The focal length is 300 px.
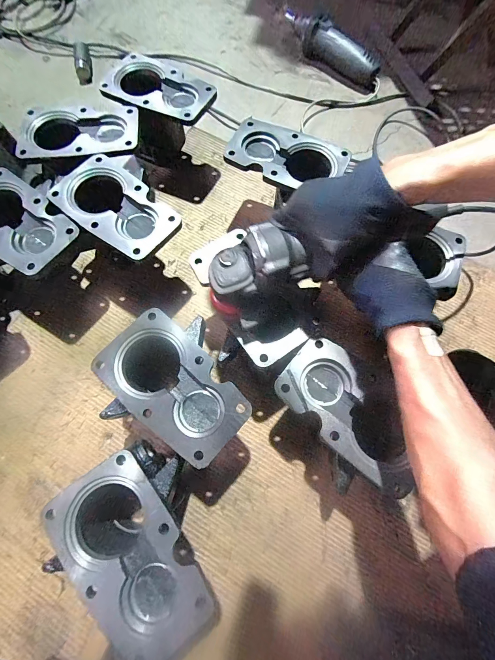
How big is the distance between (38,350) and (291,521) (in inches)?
19.03

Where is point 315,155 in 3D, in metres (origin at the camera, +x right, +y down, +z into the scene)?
(0.110, -0.282, 0.479)

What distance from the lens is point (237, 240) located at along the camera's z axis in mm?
423

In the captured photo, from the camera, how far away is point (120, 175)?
0.452m

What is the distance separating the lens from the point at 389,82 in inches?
27.21

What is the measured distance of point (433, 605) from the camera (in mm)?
384

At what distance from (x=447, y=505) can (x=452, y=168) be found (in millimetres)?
269

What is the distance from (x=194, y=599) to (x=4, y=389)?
418 millimetres

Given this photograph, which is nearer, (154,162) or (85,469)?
(85,469)

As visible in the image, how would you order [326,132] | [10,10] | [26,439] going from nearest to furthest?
[26,439]
[326,132]
[10,10]

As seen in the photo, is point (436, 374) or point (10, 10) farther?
point (10, 10)

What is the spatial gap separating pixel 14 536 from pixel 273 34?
117.0 centimetres

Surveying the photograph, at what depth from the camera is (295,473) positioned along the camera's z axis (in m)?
0.445

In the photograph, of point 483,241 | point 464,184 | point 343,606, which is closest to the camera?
point 464,184

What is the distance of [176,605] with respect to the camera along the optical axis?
299 mm

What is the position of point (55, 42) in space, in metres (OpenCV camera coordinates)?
(-0.483, -0.722, 0.744)

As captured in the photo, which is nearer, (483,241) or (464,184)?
(464,184)

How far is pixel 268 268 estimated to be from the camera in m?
0.300

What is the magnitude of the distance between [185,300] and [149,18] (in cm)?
82.0

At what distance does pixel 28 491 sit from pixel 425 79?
3.712 feet

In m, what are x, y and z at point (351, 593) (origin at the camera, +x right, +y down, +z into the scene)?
(0.139, 0.353, 0.398)

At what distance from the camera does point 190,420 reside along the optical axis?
0.357 m

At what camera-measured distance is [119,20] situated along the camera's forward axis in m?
0.783
